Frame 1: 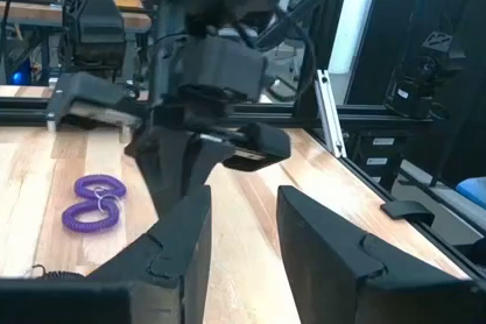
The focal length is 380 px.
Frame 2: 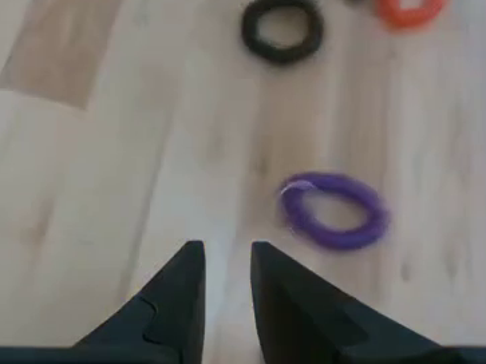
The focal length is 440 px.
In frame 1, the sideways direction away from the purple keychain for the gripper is right.
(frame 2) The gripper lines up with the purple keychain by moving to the right.
